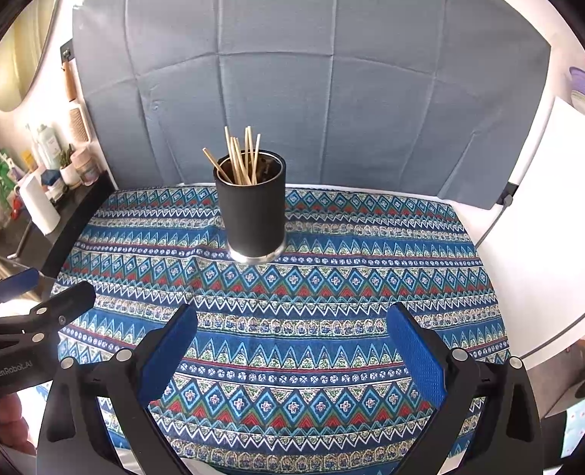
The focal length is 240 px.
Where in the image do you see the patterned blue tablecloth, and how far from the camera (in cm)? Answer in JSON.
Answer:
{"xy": [327, 290], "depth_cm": 38.7}

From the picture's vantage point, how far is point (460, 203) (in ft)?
1.87

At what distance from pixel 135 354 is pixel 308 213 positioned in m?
0.46

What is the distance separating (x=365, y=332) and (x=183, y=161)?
53.2 centimetres

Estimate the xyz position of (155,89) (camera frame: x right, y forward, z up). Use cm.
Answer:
(-28.4, 35.5, 31.2)

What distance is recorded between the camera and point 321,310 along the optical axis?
1.174ft

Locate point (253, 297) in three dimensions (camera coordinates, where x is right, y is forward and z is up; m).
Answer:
(-0.063, 0.368, -0.097)

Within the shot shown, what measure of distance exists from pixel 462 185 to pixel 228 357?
27.33 inches

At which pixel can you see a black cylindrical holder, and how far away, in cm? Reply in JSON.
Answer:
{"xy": [252, 211], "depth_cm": 33.2}

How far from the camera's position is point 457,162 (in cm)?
47.3

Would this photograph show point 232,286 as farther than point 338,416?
Yes

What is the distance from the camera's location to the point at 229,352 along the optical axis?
307 millimetres

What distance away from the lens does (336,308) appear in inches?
14.29

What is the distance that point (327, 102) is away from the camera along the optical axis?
0.40 meters

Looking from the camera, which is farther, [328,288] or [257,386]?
[328,288]

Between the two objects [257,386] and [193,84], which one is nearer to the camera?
[257,386]

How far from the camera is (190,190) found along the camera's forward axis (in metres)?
0.54

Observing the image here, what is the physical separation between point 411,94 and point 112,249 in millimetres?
718

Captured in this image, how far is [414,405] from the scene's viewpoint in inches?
9.87
